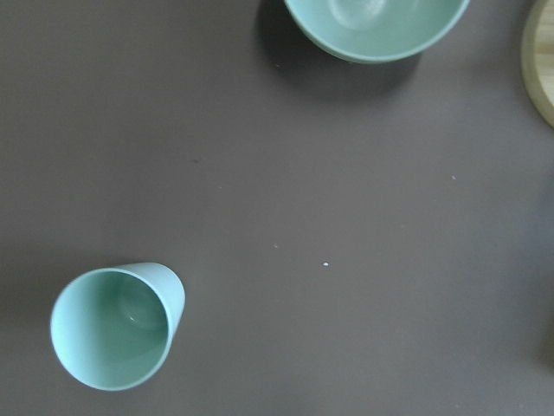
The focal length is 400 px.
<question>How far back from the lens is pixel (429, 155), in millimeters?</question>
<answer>322 millimeters.</answer>
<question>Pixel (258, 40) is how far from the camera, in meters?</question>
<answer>It's 0.318 meters away.</answer>
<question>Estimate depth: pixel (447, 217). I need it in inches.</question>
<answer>That's 12.8 inches.</answer>
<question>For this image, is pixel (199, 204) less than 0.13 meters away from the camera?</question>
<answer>no</answer>
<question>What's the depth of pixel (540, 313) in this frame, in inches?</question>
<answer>I'd estimate 12.9 inches.</answer>
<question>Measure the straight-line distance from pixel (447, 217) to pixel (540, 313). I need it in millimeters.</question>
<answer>111 millimeters</answer>
